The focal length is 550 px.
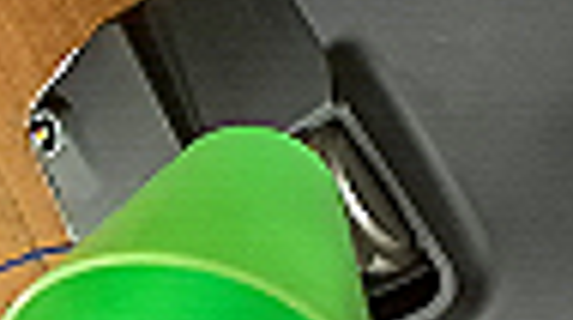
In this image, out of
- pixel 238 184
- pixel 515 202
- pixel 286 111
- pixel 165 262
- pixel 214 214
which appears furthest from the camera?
pixel 286 111

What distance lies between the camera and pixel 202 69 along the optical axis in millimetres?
578

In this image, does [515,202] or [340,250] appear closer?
[340,250]

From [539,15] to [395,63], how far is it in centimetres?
10.8

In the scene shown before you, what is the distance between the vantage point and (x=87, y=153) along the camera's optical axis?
0.64 meters

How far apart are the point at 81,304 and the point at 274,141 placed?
84 millimetres

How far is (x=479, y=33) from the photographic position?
0.40m

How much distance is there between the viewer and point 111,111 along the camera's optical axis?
1.998 ft

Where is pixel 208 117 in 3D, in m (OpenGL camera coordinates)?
(-0.084, 0.046, -0.579)

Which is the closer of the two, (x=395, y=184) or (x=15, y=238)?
(x=395, y=184)

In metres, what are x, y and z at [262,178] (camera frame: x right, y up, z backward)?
(-0.007, -0.005, -0.149)

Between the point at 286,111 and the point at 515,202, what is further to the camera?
the point at 286,111

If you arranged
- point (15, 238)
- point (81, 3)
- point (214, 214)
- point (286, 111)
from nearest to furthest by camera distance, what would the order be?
1. point (214, 214)
2. point (286, 111)
3. point (81, 3)
4. point (15, 238)

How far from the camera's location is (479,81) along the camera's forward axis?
40.9cm

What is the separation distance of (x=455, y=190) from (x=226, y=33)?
0.28m

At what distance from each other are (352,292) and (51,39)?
1.01 m

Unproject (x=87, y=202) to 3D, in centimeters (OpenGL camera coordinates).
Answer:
(-24.1, -5.1, -65.6)

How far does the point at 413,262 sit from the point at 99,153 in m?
0.39

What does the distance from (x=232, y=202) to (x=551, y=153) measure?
13.01 inches

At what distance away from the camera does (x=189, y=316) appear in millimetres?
140

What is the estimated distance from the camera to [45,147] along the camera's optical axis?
666 millimetres

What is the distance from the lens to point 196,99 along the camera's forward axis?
0.59 meters

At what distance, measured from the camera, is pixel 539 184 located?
398mm
